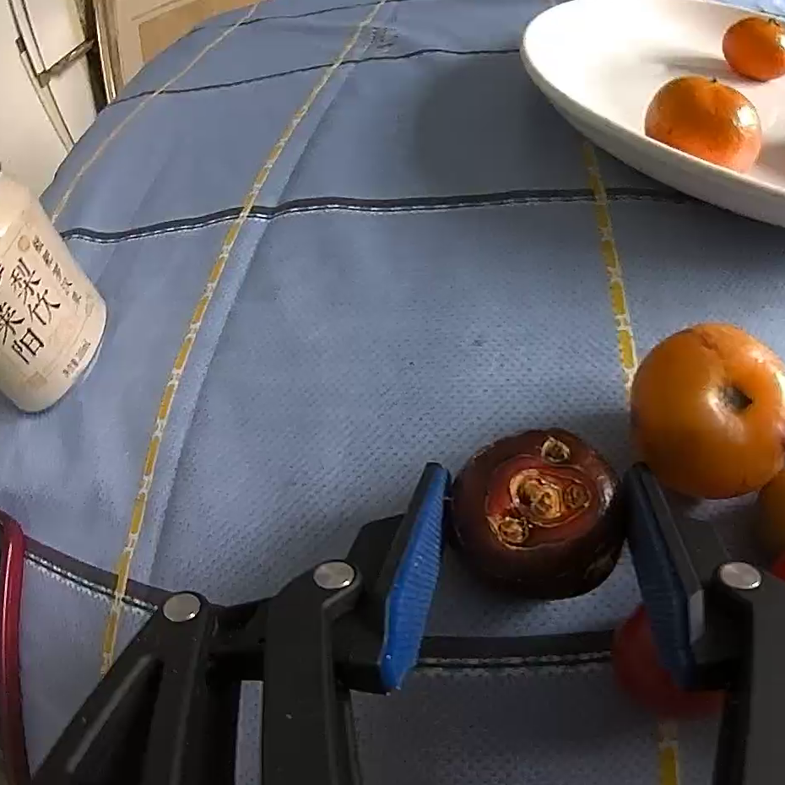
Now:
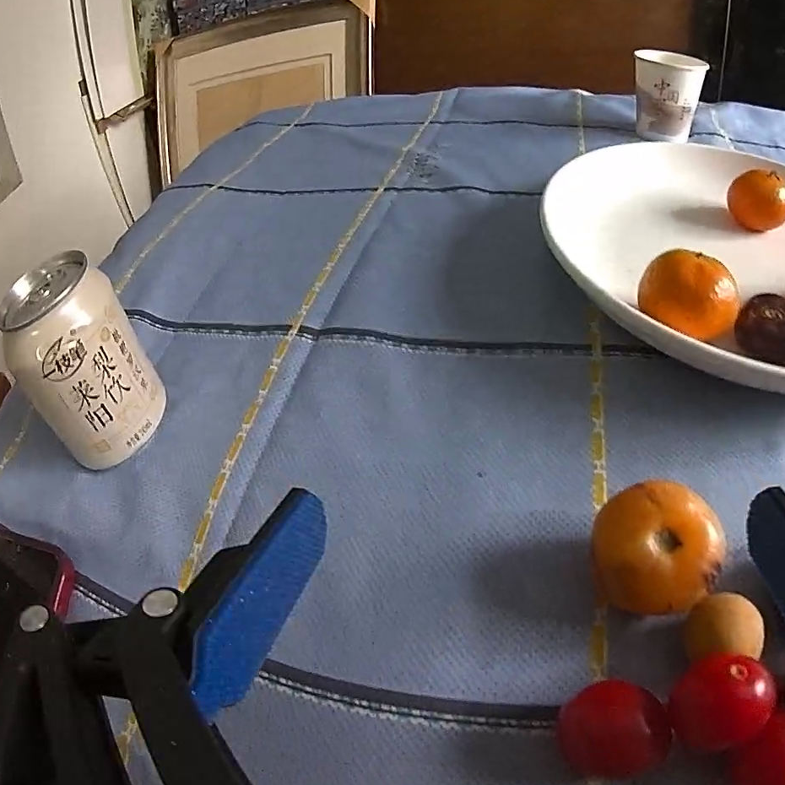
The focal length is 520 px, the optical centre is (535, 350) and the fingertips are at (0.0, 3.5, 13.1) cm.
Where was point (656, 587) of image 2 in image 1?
[727, 459]
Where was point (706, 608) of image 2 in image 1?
[784, 483]
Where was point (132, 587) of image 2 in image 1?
[84, 542]
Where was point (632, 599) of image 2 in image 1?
[696, 477]
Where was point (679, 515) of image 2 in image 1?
[744, 363]
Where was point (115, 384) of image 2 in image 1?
[41, 302]
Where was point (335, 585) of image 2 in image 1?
[305, 493]
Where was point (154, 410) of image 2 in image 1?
[92, 328]
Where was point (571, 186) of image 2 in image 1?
[551, 28]
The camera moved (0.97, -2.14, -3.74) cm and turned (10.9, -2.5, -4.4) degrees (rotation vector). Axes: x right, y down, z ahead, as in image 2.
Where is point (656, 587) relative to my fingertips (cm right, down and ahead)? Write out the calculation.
In image 1: (727, 459)
Lens distortion: noticeable, but triangulation still works here
Corrected for the turn = (727, 459) rotated by (-10.9, 2.5, 4.4) degrees = (753, 588)
Disparity in x = 753 - 656 = 97 px
Pixels from centre = 753 - 535 = 218 px
Depth = (focal length × move right - pixels from centre × move ahead) / disparity = (520 × 0.97 - 218 × (-3.74)) / 97 = (504.4 - (-815.32)) / 97 = 1319.72 / 97 = 13.6 cm
Right of the camera ≈ 3.5 cm
Down from the camera ≈ 6.8 cm
Offset = (right, down, depth) - fingertips = (3.5, 6.8, 13.6) - (0.0, 3.5, 13.1) = (3.5, 3.3, 0.5) cm
Would closing now pinch that exact spot? no
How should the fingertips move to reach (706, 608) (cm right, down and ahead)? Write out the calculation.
In image 1: (784, 483)
Lens distortion: noticeable, but triangulation still works here
Corrected for the turn = (784, 483) rotated by (-10.9, 2.5, 4.4) degrees = (817, 622)
Disparity in x = 817 - 706 = 111 px
Pixels from centre = 817 - 535 = 282 px
Depth = (focal length × move right - pixels from centre × move ahead) / disparity = (520 × 0.97 - 282 × (-3.74)) / 111 = (504.4 - (-1054.68)) / 111 = 1559.08 / 111 = 14.0 cm
Right of the camera ≈ 5.3 cm
Down from the camera ≈ 7.9 cm
Offset = (right, down, depth) - fingertips = (5.3, 7.9, 14.0) - (0.0, 3.5, 13.1) = (5.3, 4.4, 0.9) cm
Would closing now pinch that exact spot? no
